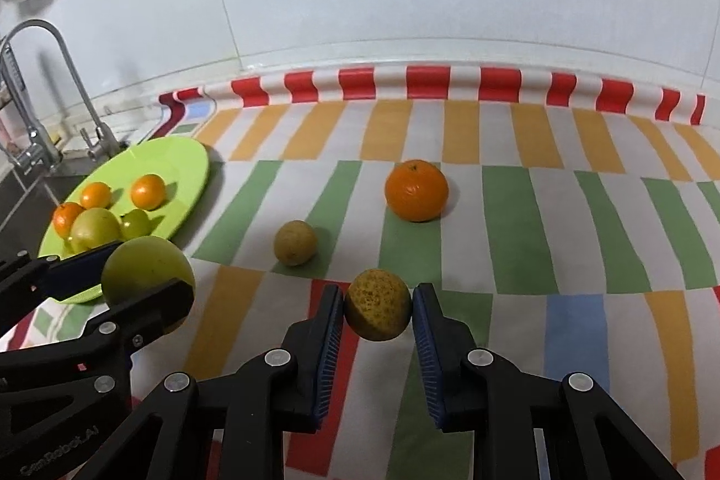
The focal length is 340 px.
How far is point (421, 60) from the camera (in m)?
0.327
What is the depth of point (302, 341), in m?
0.083
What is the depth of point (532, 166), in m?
0.252
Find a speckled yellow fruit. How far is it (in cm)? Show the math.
Position in the image: (377, 304)
Edge pixels: (378, 268), (378, 341)
Size in the image = 341 - 268 = 73 px
True size ≈ 2.5 cm
Depth = focal length · true size / size in the image = 340 · 2.5 / 73 = 11.6 cm
